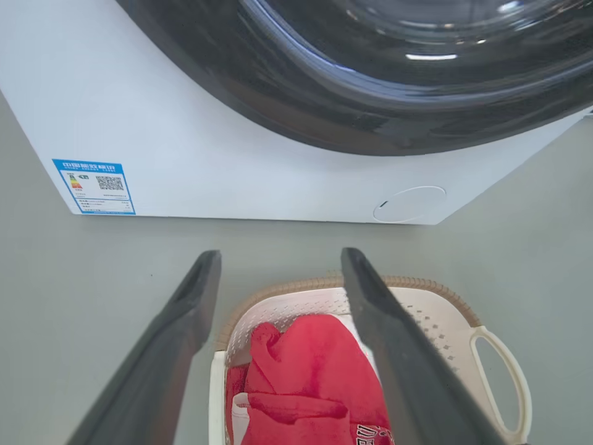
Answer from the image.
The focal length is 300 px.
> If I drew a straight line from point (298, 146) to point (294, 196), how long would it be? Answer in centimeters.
10.3
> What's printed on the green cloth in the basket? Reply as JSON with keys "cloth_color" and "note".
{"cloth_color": "red", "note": "The cloth is red, not green; it has some partly visible white lettering near the bottom edge of the photo."}
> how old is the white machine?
Can't tell its age from the photo.
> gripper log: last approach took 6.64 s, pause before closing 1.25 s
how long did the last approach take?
The last approach took 6.64 s.
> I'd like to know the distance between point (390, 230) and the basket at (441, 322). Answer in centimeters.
21.8
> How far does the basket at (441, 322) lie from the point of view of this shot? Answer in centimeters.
35.1
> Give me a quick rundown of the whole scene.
The camera looks down past two dark gripper fingers at a pale perforated basket with red fabric in it, sitting on a grey floor. Behind it is a white front-loading machine, likely a washer, with a big round dark door and a blue-and-white label near its lower left corner.
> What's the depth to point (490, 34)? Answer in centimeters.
23.0
